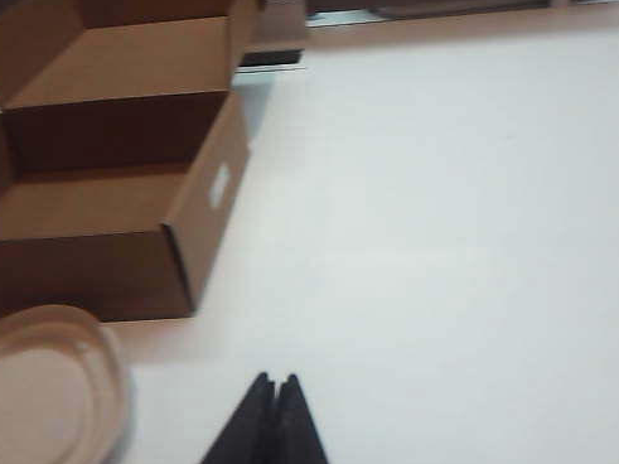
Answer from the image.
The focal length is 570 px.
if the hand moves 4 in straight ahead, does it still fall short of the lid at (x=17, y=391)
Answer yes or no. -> Yes
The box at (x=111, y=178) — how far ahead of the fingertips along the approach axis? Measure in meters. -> It's 0.337 m.
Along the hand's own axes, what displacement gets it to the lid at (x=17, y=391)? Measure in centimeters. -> Using the gripper's own axes, the move from the fingertips to the lid at (x=17, y=391) is 15.2 cm to the left, 16.3 cm down and 12.4 cm forward.
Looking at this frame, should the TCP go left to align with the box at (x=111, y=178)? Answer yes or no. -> Yes
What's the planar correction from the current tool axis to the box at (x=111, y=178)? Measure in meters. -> The gripper should go 0.181 m to the left and 0.169 m down.
